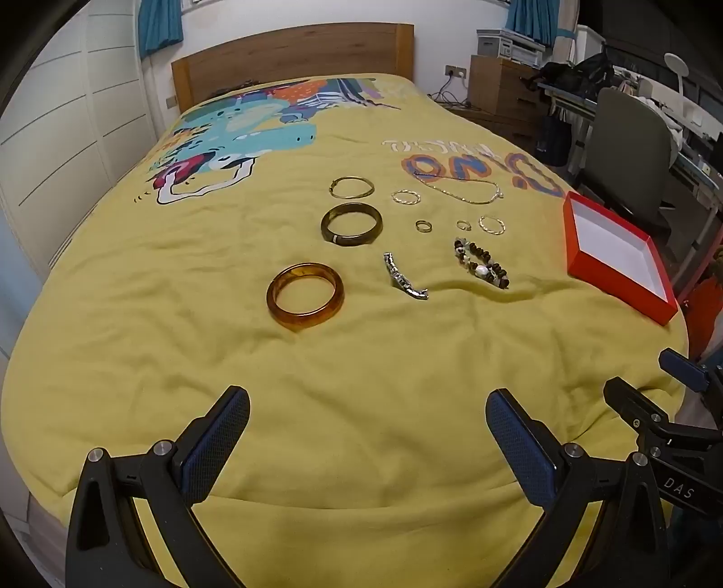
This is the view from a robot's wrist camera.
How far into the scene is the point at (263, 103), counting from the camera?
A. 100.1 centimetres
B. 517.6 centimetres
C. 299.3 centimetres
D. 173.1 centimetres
A
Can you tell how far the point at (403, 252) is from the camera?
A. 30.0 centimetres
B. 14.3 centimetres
A
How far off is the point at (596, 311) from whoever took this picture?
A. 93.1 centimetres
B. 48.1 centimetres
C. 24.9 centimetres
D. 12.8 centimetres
C
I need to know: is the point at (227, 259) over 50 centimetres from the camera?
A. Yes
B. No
B
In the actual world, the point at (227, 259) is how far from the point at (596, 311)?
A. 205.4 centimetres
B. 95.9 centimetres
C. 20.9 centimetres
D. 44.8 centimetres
D
